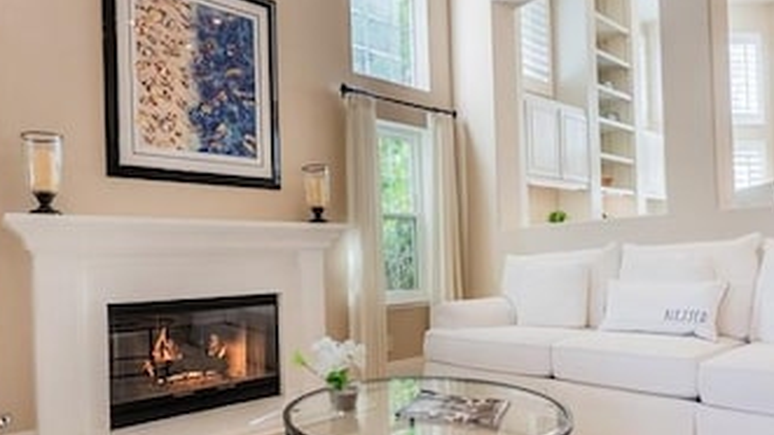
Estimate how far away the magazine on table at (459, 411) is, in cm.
194.3
